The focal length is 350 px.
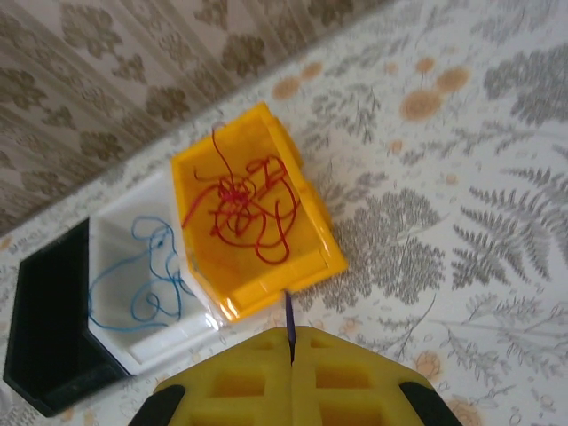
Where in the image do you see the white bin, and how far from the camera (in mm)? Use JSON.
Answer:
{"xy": [164, 342], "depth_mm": 328}

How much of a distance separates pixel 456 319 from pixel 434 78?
24.8cm

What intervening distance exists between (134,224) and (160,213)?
0.034m

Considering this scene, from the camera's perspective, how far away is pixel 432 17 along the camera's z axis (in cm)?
40.2

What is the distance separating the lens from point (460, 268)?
0.280m

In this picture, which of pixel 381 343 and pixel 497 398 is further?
pixel 381 343

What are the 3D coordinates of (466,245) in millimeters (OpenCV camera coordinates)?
(149, 27, 285)

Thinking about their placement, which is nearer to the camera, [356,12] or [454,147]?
[454,147]

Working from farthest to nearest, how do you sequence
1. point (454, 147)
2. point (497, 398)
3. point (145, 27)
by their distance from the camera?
1. point (145, 27)
2. point (454, 147)
3. point (497, 398)

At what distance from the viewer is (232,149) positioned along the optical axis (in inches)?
14.60

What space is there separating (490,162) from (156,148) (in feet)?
1.473

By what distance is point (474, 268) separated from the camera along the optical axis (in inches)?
10.84

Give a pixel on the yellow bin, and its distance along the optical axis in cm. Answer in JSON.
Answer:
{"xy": [324, 263], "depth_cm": 29.5}

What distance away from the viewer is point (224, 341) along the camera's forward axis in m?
0.347

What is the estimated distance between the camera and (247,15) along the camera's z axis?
45.2cm

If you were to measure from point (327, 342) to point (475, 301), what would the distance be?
0.234 meters

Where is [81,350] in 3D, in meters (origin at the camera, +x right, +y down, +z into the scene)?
(-0.252, 0.169, 0.421)

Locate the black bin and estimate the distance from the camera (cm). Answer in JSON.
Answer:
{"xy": [44, 324], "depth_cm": 40.3}

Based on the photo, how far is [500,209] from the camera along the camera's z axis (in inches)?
11.19

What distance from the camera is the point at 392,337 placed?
0.921ft
